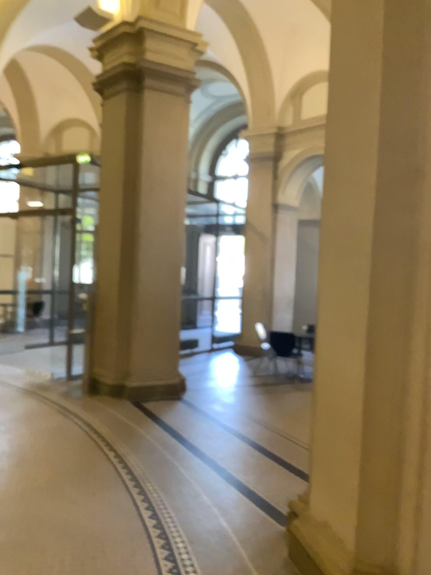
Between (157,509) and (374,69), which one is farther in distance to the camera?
(157,509)

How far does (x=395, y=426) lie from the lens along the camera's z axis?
224 cm

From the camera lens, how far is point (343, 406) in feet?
8.03

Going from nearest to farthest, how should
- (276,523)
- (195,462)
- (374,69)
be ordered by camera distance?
(374,69)
(276,523)
(195,462)

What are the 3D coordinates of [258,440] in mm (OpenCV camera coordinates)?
(423, 1543, 4691)

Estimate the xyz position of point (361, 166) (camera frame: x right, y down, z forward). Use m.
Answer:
(0.72, -0.57, 2.38)

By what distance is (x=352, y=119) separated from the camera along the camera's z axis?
2486 mm

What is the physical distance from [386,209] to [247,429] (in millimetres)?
3324

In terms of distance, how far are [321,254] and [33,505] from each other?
8.27 feet

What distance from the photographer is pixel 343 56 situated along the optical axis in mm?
2621

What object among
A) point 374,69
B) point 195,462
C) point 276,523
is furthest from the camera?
point 195,462

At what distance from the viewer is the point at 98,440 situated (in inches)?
177

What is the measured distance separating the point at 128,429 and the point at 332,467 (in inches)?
108

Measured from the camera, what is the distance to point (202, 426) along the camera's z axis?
4.97 metres

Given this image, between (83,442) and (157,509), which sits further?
(83,442)

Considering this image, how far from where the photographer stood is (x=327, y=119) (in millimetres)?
2758

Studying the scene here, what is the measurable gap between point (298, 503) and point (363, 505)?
62cm

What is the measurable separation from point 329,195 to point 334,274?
44cm

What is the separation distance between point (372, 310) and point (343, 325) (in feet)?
0.80

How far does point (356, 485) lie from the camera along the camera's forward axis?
228 centimetres

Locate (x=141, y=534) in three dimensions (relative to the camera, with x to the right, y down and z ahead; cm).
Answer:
(-45, 154, 294)

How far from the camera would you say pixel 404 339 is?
221 cm

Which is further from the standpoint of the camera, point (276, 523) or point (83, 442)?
point (83, 442)
